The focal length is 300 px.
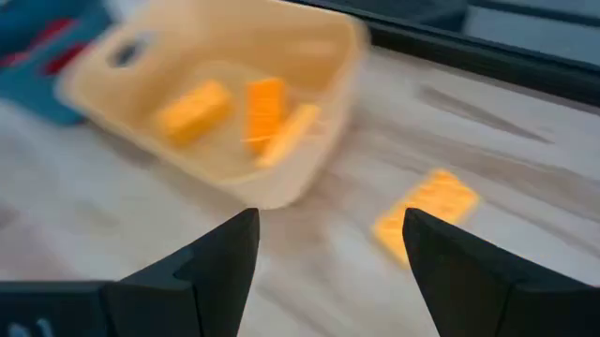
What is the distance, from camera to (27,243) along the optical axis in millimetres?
262

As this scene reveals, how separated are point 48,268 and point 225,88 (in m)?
0.220

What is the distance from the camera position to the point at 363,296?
0.196 meters

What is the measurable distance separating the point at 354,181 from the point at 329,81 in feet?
0.296

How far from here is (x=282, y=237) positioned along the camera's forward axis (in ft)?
0.740

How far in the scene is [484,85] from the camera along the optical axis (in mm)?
262

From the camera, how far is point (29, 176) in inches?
11.91

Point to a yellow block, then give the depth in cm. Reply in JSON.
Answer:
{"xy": [442, 196], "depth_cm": 19.9}

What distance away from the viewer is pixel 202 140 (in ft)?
0.921

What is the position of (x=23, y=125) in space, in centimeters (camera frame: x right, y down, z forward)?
(-32.3, -5.0, 34.6)

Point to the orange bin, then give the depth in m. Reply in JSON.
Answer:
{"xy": [225, 103], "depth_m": 0.283}

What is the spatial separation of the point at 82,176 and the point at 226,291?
0.962 feet

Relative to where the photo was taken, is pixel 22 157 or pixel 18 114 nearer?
pixel 22 157

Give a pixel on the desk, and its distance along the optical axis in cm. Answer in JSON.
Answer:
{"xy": [525, 168], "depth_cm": 21.9}

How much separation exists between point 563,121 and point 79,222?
410 mm

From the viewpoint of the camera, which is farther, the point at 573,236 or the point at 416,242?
the point at 573,236

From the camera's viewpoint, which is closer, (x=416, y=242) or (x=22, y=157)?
(x=416, y=242)

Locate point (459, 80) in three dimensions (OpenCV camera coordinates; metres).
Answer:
(0.140, -0.080, 0.270)

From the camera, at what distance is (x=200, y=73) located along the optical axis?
1.042 feet

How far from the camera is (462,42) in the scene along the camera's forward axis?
0.271 meters
